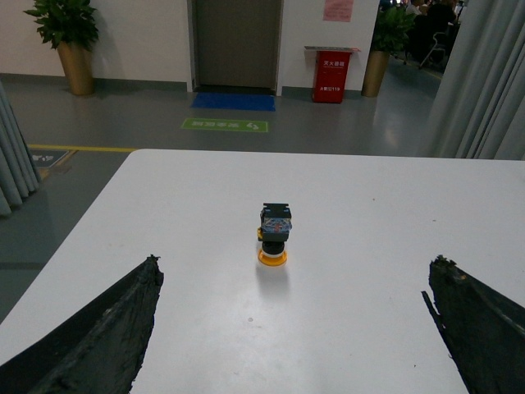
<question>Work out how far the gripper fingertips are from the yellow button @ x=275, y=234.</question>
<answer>287 millimeters.</answer>
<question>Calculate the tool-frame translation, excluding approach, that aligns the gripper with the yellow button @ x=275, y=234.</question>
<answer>7 millimeters right / 158 millimeters down.</answer>
